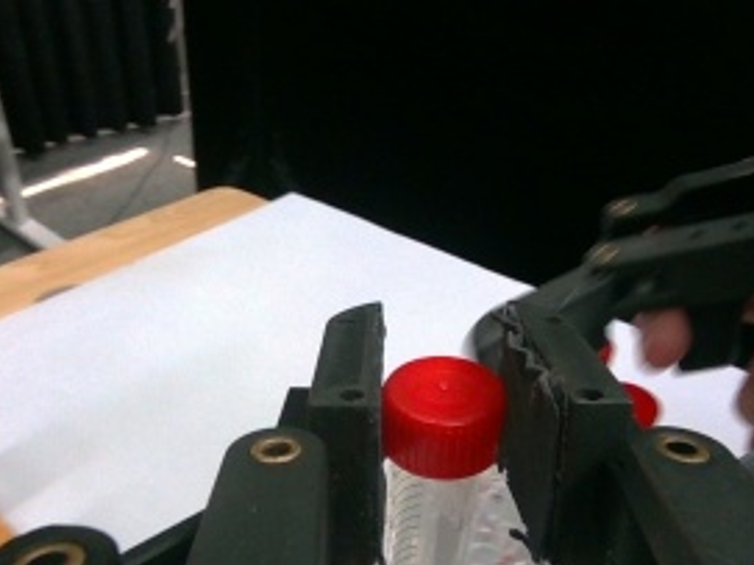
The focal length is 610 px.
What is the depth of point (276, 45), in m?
1.40
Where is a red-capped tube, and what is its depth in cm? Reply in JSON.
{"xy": [438, 460], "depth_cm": 8.8}
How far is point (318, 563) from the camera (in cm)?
5.3
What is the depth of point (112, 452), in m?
0.33
